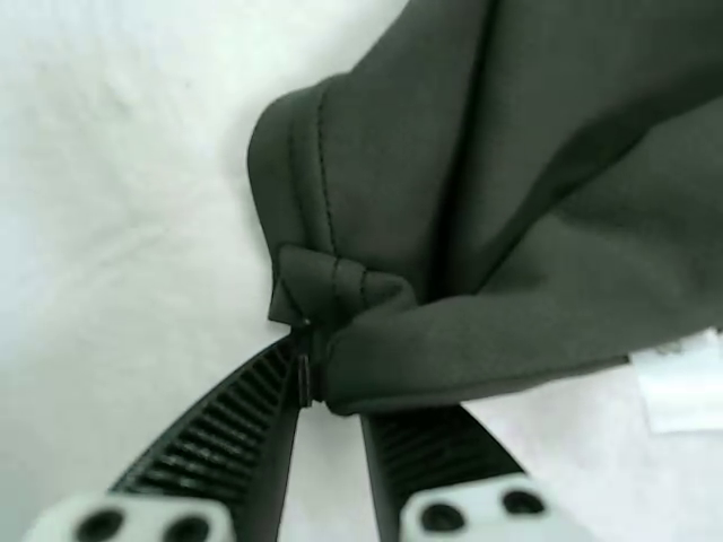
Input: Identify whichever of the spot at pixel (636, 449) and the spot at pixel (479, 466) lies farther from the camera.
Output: the spot at pixel (636, 449)
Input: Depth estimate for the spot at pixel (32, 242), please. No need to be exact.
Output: 15 cm
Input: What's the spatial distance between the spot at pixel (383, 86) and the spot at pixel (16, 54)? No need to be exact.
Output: 11 cm
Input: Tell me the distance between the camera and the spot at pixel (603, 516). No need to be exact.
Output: 12 cm
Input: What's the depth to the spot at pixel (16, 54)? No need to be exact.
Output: 14 cm
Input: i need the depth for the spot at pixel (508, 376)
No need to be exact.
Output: 9 cm
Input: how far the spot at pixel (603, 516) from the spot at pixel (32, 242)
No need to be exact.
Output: 17 cm
